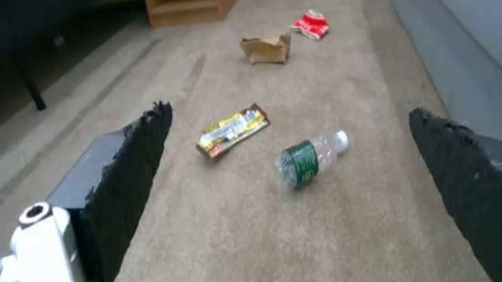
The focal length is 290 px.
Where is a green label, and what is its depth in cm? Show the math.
Pixel: (302, 153)
Edge pixels: (294, 165), (317, 159)
Size in the image = sqrt((317 - 294)^2 + (165 - 159)^2) = 24 px
Actual size ≈ 4.9 cm
Depth = focal length * actual size / size in the image = 290 * 4.9 / 24 = 59.2 cm
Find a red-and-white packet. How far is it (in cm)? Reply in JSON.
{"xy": [312, 25], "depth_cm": 117.0}
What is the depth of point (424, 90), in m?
0.78
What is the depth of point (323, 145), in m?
0.61
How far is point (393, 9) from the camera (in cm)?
124.0
